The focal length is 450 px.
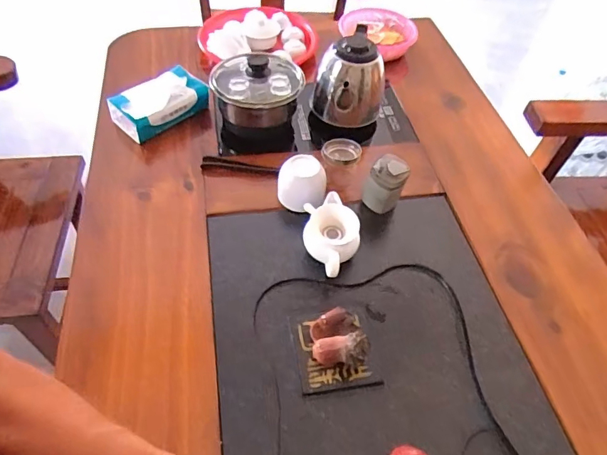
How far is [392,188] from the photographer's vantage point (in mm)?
687

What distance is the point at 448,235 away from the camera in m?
0.701

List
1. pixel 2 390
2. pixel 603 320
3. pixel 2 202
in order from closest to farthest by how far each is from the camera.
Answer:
1. pixel 2 390
2. pixel 603 320
3. pixel 2 202

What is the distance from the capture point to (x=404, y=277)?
669mm

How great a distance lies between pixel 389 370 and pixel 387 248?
18.6 cm

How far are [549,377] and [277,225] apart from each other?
0.412m

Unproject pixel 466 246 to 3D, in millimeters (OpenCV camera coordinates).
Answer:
(243, 27, 688)

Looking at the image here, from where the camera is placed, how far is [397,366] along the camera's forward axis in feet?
1.923

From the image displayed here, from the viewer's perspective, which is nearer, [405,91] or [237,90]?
[237,90]

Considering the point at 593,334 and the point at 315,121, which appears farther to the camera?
the point at 315,121

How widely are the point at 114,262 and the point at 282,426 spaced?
32.1 cm

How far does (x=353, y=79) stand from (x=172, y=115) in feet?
1.083

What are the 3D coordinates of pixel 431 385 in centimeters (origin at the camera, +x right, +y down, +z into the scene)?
(15.8, 19.5, 57.6)

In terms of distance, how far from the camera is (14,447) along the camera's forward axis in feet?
1.115

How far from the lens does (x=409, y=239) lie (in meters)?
0.699

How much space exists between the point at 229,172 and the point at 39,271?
22.19 inches

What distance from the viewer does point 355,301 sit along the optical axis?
0.638 m

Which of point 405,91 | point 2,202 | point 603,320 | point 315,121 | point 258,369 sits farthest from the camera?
point 2,202

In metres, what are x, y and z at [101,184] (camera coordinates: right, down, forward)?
(-0.332, -0.072, 0.729)

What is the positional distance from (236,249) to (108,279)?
0.592 ft

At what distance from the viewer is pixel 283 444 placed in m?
0.531

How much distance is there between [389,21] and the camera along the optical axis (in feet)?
3.369
